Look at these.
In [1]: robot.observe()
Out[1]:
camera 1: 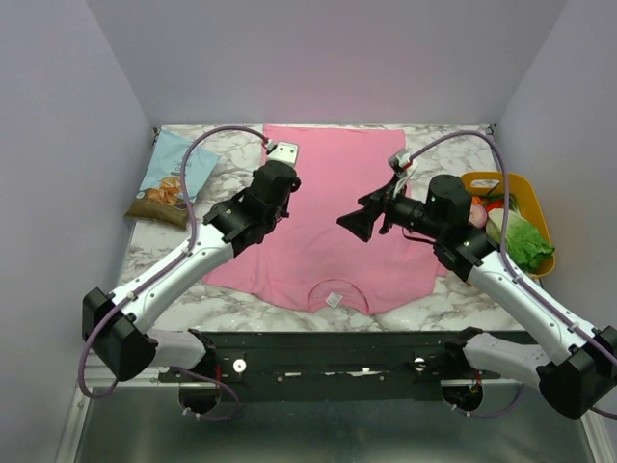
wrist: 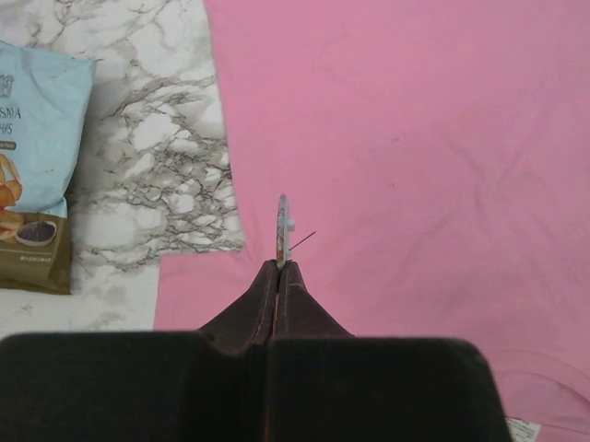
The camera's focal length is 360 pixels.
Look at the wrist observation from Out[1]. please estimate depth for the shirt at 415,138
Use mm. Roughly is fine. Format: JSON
{"value_mm": 373}

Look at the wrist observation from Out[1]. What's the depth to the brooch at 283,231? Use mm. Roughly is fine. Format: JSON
{"value_mm": 139}

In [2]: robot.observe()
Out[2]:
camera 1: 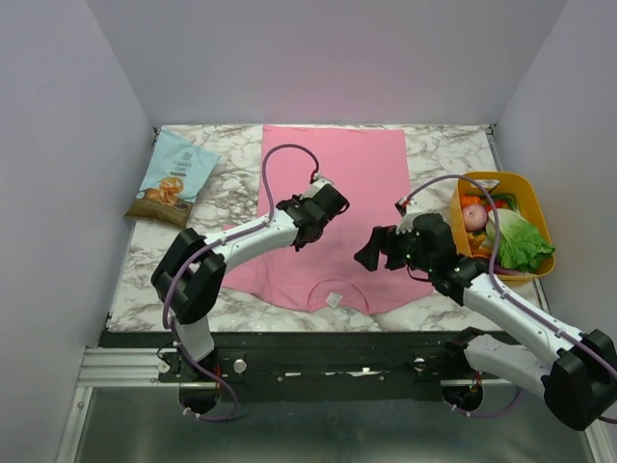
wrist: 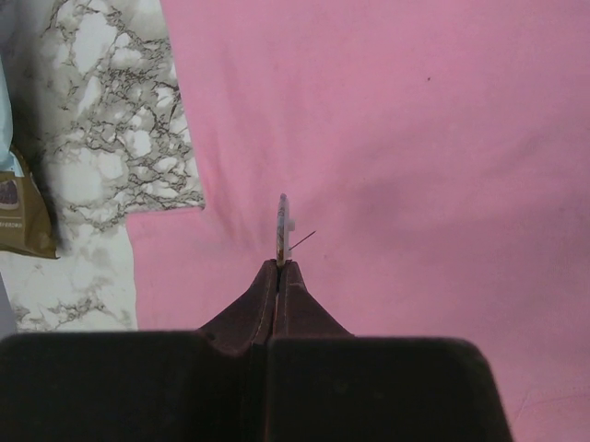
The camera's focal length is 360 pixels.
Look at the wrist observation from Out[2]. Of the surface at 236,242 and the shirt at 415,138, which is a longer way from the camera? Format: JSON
{"value": "surface at 236,242"}

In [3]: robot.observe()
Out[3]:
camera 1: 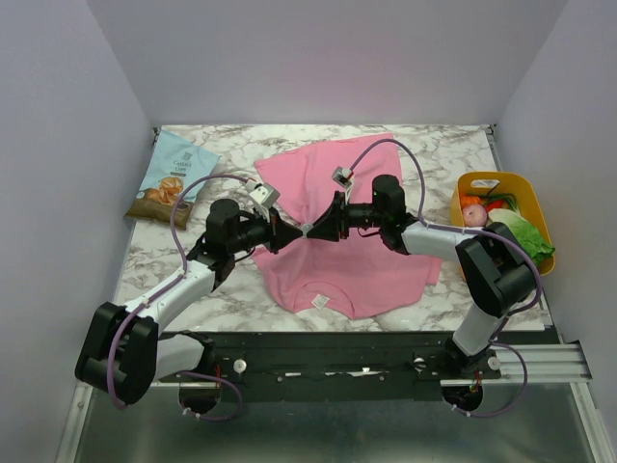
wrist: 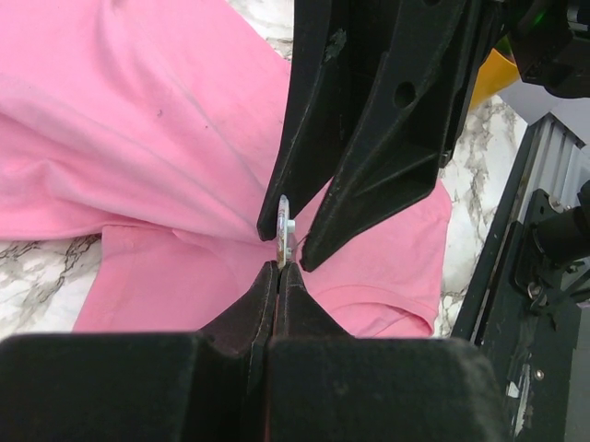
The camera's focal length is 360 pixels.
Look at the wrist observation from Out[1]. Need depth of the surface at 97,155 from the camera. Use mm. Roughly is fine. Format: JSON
{"value_mm": 426}

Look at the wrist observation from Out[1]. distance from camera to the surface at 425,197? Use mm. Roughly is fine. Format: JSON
{"value_mm": 362}

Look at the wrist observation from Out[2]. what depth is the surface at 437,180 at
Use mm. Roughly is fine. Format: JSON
{"value_mm": 199}

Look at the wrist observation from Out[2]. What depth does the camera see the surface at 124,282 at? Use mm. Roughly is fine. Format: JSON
{"value_mm": 336}

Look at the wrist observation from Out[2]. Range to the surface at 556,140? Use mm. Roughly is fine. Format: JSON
{"value_mm": 172}

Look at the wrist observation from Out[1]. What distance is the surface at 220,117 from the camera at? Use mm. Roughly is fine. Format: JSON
{"value_mm": 410}

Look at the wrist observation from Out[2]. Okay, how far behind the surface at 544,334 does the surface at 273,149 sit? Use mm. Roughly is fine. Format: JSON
{"value_mm": 55}

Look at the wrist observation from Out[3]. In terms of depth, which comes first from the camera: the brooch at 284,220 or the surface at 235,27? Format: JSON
{"value": "brooch at 284,220"}

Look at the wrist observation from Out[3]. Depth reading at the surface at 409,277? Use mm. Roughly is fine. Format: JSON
{"value_mm": 369}

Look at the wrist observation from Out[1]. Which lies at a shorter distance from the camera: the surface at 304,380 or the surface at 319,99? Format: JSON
{"value": "surface at 304,380"}

